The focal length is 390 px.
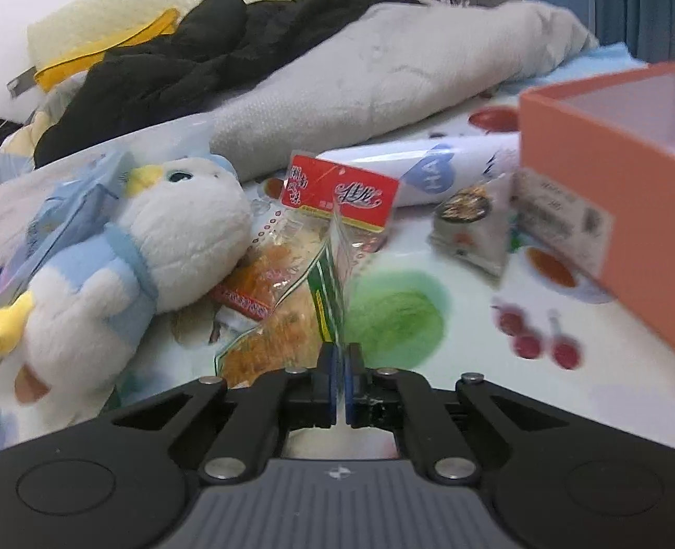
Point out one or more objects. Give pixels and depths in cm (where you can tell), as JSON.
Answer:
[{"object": "red-header packet", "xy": [340, 194], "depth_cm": 32.5}, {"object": "plush penguin", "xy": [134, 267], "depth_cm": 24.1}, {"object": "grey foil pouch", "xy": [478, 231], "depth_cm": 26.2}, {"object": "fruit-print table", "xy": [481, 342], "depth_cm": 23.1}, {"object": "green-trimmed snack bag", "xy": [290, 320]}]

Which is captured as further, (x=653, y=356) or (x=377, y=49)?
(x=377, y=49)

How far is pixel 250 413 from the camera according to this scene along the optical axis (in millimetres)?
81

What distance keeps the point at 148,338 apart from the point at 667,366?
0.379 m

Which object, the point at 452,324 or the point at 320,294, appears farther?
the point at 452,324

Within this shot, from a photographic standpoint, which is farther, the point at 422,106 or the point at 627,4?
the point at 627,4

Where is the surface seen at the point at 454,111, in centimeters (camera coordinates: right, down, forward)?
(16.3, -22.6, 49.5)

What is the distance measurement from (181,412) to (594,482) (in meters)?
0.084

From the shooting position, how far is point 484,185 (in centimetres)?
28.5

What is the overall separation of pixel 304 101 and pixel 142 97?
272 millimetres

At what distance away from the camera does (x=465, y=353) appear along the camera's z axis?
228mm

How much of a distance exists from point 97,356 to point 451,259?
0.263m

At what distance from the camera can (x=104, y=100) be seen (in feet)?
1.591

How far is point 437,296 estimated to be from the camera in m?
0.268

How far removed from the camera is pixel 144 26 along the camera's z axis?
48.31 inches

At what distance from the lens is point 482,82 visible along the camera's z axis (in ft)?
1.575

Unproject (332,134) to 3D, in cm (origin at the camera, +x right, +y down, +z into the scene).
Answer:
(-0.6, -16.0, 42.8)

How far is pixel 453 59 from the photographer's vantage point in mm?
465
